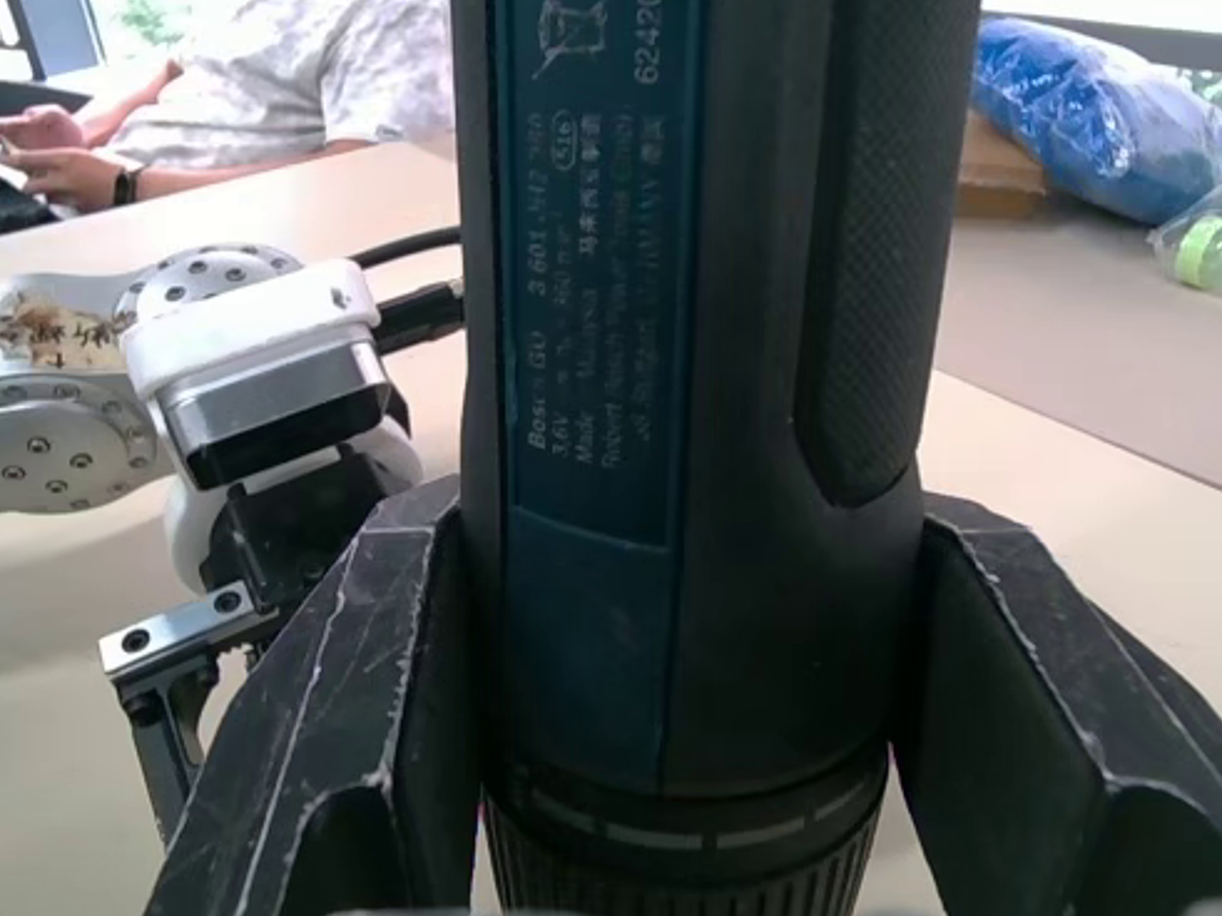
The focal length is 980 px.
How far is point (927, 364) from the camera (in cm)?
6.8
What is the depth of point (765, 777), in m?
0.074
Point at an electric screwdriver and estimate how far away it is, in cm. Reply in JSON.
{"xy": [713, 78], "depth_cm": 5.8}
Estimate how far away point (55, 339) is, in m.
0.259
